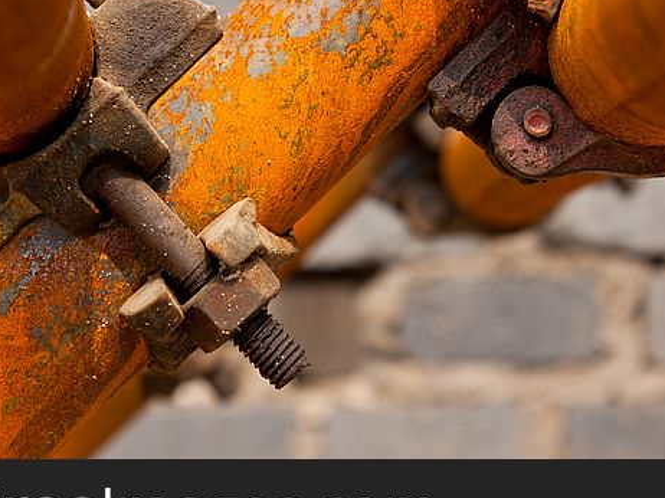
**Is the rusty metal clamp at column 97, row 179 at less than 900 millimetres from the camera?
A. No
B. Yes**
B

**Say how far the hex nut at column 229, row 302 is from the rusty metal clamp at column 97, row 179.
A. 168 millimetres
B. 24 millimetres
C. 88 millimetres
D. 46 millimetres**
D

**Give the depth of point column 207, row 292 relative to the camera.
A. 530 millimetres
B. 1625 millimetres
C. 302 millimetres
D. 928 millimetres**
A

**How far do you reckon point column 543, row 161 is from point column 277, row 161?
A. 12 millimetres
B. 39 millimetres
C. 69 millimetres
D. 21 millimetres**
C

